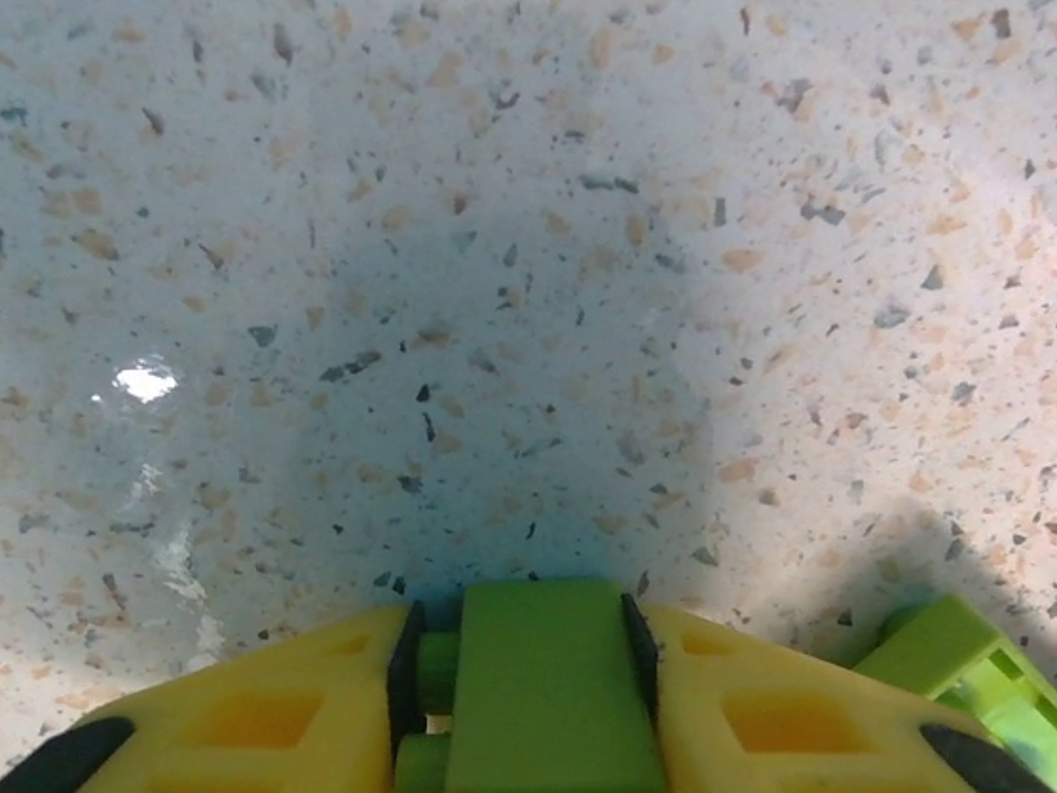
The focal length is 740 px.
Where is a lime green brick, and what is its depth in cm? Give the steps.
Position in the image: (553, 748)
Endpoints: (454, 704), (642, 704)
Apparent size = 642 - 454 = 188 px
True size ≈ 1.8 cm
Distance = focal length * true size / apparent size = 740 * 1.8 / 188 = 7.1 cm
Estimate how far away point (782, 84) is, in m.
0.08
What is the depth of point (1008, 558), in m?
0.10
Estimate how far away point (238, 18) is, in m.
0.07
